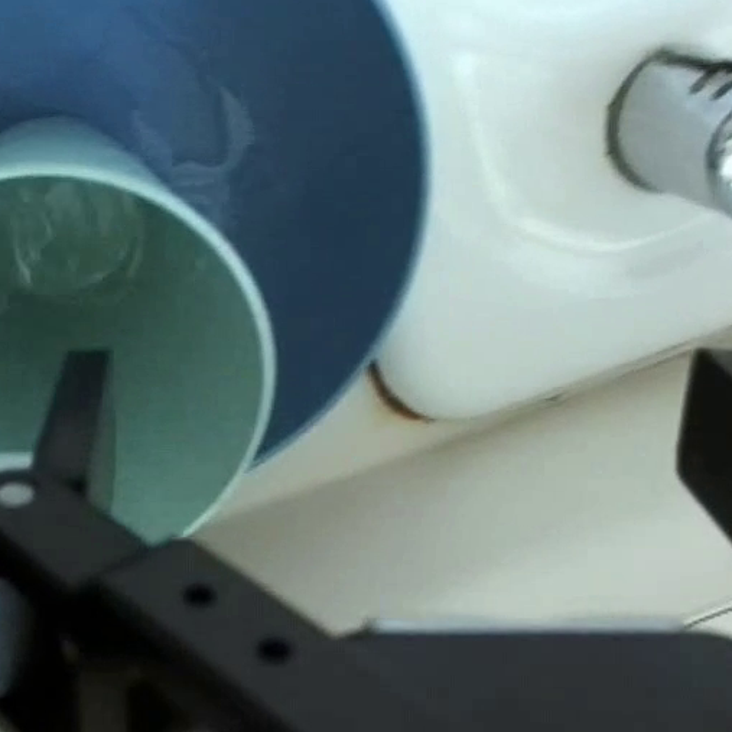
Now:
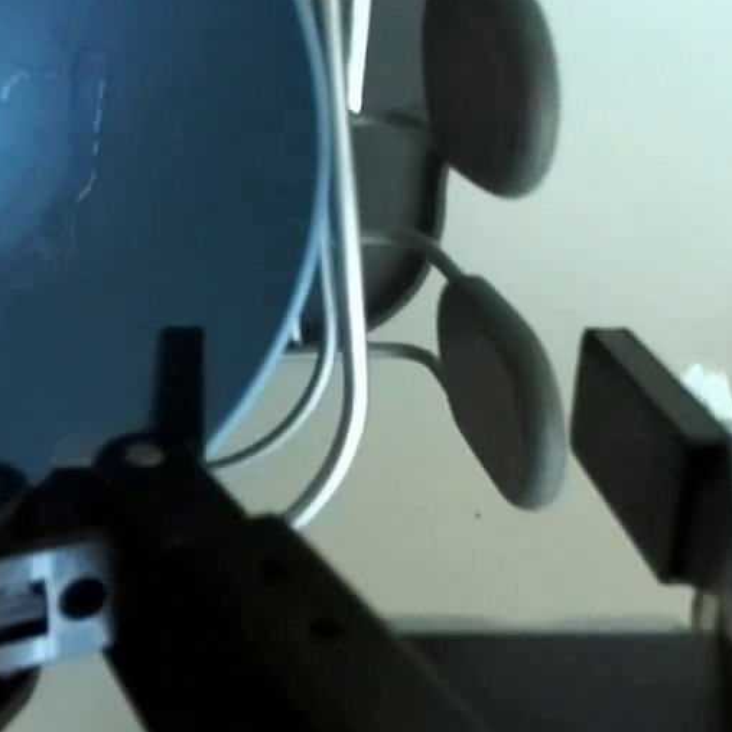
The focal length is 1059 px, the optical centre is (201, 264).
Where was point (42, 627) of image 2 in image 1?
on the gripper
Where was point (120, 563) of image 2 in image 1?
on the gripper
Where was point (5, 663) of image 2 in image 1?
on the gripper
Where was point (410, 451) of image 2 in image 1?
out of view
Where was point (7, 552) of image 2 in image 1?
on the gripper
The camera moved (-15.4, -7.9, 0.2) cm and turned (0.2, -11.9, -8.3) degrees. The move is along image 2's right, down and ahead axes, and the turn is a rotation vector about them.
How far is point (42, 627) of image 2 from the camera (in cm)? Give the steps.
In image 1: it moves with the camera, so can't triangulate
Depth ≈ 11.6 cm
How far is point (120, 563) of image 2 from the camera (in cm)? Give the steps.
In image 1: it moves with the camera, so can't triangulate
Depth ≈ 11.6 cm
